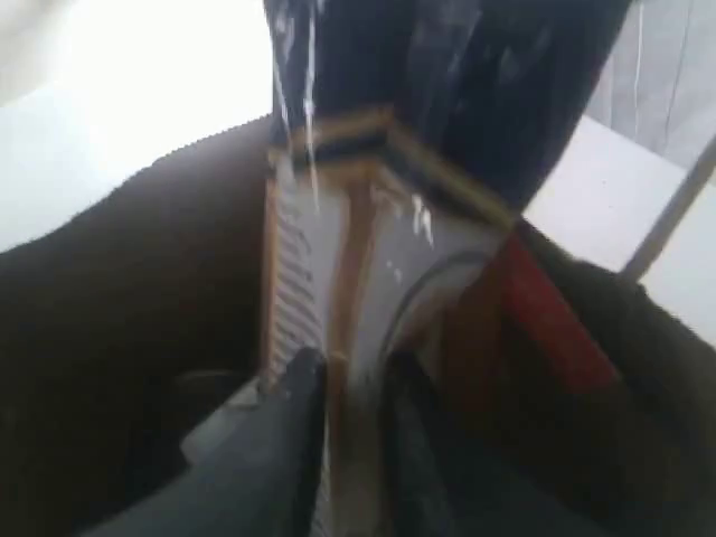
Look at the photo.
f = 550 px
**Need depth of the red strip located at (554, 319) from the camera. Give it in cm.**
About 13.1 cm

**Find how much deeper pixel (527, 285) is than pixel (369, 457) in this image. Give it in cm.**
About 2.1 cm

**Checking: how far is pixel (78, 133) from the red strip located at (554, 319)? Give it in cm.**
About 90.7 cm

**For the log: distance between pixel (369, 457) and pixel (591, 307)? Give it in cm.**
About 6.2 cm

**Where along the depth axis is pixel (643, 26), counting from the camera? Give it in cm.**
About 55.4 cm

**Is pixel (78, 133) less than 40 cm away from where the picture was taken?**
No

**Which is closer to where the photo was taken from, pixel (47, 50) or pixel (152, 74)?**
Pixel (152, 74)

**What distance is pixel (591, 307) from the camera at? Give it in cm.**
About 12.9 cm

